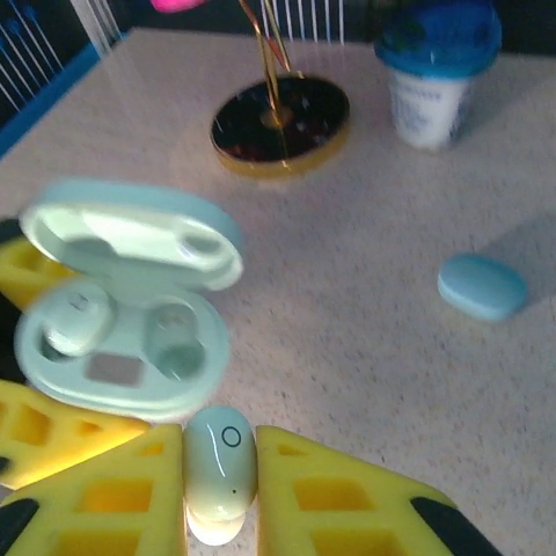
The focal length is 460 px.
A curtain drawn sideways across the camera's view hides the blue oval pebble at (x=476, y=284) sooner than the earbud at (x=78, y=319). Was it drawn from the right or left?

right

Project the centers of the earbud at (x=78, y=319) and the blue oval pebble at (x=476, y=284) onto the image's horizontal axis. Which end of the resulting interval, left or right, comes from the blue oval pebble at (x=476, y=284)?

right

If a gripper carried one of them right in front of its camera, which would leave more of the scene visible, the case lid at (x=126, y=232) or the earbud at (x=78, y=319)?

the earbud

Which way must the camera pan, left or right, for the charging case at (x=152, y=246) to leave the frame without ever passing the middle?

right

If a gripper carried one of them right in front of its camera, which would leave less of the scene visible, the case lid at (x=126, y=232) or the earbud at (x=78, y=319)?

the case lid

